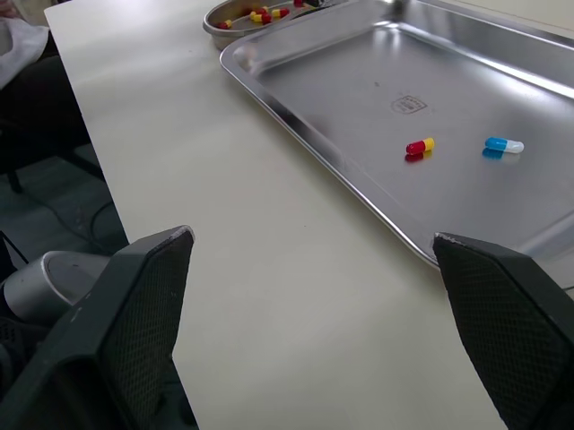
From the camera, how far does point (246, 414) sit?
13.9 cm

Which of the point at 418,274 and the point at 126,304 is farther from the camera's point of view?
the point at 418,274

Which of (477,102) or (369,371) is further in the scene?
(477,102)

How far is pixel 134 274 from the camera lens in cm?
6.7

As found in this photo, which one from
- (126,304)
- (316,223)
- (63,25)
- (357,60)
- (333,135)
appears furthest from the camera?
(63,25)

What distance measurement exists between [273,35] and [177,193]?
0.184 metres

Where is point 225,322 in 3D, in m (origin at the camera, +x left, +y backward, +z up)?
(0.030, -0.166, -0.050)

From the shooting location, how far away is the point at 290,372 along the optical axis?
0.147m

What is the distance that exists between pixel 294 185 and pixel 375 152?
0.058 meters

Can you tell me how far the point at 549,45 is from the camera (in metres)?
0.245

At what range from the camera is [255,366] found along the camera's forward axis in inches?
5.93

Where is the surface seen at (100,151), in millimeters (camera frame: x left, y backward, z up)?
(152, -281, 53)

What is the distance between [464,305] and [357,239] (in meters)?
0.100

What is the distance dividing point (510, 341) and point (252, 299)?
0.121 m

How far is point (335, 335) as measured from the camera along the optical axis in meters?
0.154

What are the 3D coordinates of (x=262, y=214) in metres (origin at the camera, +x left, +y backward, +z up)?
(0.016, -0.209, 0.001)

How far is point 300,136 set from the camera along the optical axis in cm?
21.3

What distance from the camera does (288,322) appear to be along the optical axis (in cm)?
16.1

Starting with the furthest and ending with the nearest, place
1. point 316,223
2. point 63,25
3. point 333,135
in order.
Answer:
point 63,25, point 333,135, point 316,223

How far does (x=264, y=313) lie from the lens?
0.166m

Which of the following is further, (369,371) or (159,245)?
(369,371)

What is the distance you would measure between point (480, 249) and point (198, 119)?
0.256 meters

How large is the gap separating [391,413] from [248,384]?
2.28 inches
